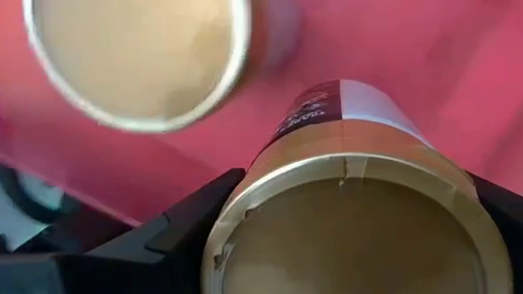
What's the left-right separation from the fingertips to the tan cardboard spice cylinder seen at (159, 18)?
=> For the tan cardboard spice cylinder seen at (159, 18): 4.8cm to the left.
